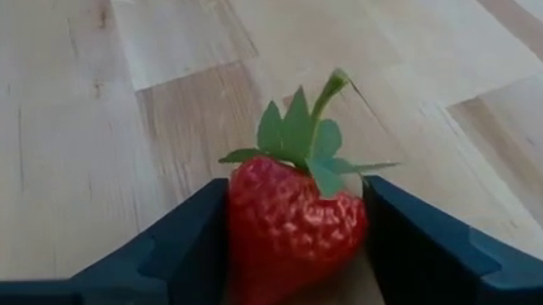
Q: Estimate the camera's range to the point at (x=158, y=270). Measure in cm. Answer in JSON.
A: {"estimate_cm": 6.2}
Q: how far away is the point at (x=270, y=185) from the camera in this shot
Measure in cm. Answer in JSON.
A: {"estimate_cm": 8.8}
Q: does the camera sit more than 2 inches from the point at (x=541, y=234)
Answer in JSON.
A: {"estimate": true}
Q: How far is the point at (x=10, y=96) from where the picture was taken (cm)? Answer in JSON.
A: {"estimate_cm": 13.2}
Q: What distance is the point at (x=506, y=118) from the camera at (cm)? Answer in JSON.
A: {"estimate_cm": 12.8}
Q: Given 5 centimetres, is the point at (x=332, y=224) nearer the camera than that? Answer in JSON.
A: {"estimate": false}
